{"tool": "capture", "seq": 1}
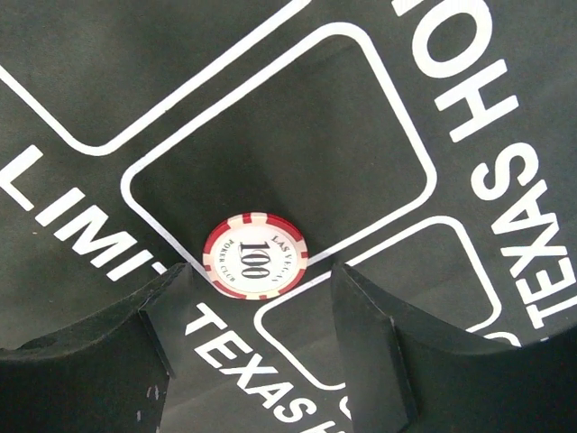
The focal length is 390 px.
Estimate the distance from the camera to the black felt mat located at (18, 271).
around 14.6 cm
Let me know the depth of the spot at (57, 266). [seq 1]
around 14.6 cm
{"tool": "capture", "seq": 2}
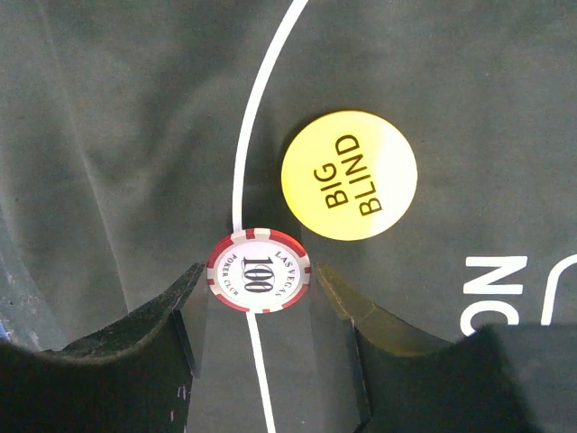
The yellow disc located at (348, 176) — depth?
around 14.9 cm
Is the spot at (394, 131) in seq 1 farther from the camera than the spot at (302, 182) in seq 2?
no
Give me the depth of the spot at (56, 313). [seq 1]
around 15.9 cm
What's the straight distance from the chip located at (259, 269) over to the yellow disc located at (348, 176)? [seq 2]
around 4.8 cm
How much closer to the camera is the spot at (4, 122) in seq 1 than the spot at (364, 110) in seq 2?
2.7 cm
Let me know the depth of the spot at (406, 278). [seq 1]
around 16.3 cm
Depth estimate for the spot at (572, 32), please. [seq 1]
around 11.8 cm
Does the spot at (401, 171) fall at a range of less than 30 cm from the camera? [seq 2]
yes
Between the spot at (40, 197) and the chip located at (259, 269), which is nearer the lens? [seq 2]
the chip located at (259, 269)
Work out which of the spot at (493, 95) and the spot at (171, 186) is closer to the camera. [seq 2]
the spot at (493, 95)
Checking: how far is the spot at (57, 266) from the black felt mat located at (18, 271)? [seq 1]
around 1.6 cm
